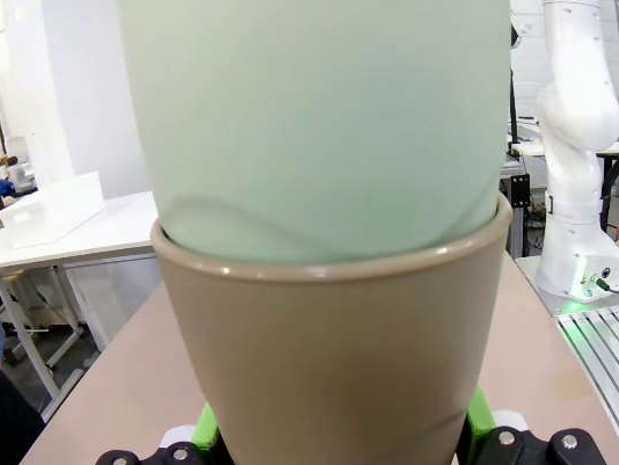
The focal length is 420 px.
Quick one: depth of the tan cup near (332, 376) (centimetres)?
About 7.3 centimeters

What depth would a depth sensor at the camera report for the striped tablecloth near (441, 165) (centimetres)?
No striped tablecloth in this image

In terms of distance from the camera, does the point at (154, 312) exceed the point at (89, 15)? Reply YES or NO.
NO

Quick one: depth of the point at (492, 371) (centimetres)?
About 39.3 centimeters

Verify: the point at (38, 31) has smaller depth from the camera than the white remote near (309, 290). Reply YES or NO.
Not in this picture

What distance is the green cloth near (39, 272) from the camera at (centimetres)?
No green cloth in this image

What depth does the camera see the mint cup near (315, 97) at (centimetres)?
About 5.9 centimeters

